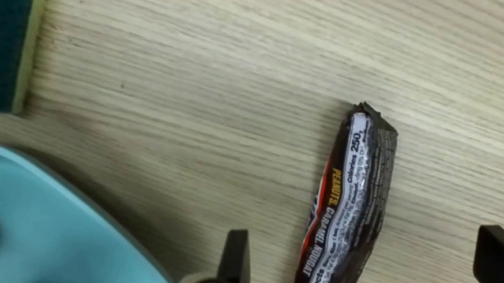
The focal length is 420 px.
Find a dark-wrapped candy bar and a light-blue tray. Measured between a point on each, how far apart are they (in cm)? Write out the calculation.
Dark-wrapped candy bar: at (343, 223), depth ≈ 20.3 cm
Light-blue tray: at (66, 212), depth ≈ 22.2 cm
Offset across the image ≈ 14.3 cm
Depth offset = 22.2 − 20.3 = 1.9 cm
Straight-line distance = √(offset across the image² + depth offset²) = √(14.3² + 1.9²) = 14.4 cm
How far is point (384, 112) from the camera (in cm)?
21.6
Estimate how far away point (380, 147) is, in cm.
19.6
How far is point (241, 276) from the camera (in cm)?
13.0
